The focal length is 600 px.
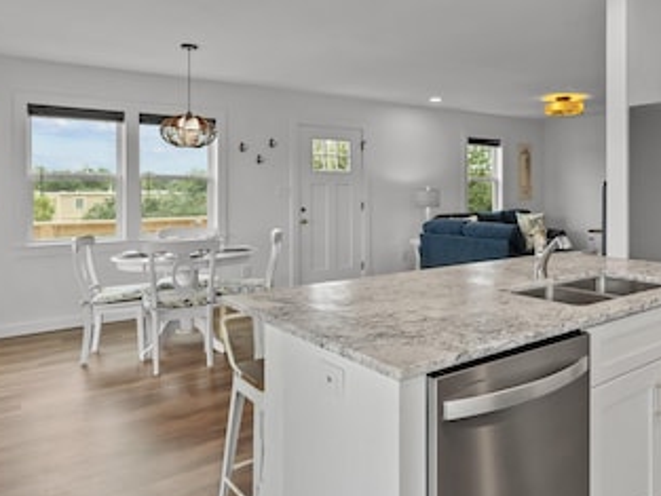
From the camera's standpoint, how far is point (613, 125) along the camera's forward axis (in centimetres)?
288

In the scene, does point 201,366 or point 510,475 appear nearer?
point 510,475

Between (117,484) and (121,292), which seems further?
(121,292)

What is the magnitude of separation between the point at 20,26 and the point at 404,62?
2830 millimetres

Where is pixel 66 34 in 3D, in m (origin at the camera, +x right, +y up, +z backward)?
(-1.84, 1.56, -4.62)

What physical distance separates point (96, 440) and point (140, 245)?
1526 millimetres

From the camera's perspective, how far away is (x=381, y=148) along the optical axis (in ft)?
25.0

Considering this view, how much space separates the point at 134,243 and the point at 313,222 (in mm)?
2001

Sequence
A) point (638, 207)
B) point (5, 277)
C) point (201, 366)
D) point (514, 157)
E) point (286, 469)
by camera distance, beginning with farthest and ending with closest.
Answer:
point (514, 157) → point (5, 277) → point (201, 366) → point (638, 207) → point (286, 469)

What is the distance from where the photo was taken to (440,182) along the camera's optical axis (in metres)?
8.14

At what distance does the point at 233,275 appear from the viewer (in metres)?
6.04

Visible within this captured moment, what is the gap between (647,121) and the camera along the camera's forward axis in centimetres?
271

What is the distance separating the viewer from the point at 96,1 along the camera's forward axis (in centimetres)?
376

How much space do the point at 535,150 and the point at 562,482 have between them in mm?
8204

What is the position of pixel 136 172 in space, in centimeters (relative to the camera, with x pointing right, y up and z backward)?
(-178, 75, -609)

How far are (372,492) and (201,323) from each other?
11.6 ft

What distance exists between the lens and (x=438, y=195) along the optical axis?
7.96 m

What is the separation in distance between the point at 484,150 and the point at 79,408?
21.5ft

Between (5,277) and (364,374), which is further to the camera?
(5,277)

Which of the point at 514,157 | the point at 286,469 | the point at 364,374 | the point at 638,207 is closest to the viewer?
the point at 364,374

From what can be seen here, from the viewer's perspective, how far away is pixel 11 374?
4.59m

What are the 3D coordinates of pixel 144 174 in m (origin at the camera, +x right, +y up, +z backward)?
(-1.72, 0.74, -6.16)

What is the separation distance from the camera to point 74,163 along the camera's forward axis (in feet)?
19.3
